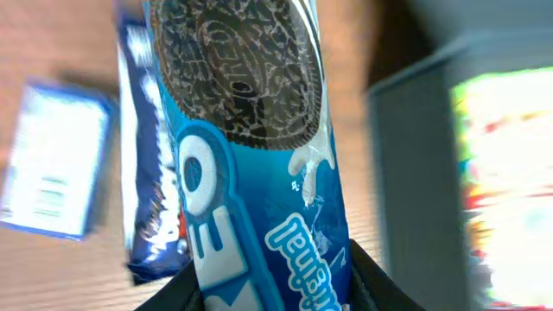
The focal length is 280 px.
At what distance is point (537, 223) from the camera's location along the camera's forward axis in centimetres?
18.1

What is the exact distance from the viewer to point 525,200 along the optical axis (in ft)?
0.592

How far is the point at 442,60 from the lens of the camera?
114mm

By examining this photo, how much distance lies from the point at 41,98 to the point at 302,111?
0.145 meters

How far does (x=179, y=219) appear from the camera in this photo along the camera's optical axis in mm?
150

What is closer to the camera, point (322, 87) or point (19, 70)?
point (322, 87)

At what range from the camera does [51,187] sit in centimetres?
14.1

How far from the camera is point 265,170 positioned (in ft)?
0.203

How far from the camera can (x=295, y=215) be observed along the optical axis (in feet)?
0.204

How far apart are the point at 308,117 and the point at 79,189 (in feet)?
0.443

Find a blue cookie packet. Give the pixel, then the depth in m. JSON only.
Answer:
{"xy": [258, 155], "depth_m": 0.062}

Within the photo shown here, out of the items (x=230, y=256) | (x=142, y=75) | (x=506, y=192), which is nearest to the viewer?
(x=230, y=256)

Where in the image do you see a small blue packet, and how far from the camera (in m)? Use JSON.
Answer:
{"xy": [52, 164], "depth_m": 0.141}

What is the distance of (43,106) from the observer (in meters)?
0.140

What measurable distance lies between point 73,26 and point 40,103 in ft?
0.179

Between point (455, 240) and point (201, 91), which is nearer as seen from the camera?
point (201, 91)

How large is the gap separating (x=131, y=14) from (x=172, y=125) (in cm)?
13.9

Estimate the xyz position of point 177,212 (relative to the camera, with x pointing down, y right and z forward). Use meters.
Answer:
(0.030, -0.054, 0.149)

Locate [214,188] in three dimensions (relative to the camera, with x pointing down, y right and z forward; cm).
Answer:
(0.7, -1.4, 6.2)

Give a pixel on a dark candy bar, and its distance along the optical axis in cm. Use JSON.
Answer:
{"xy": [145, 199], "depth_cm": 14.7}
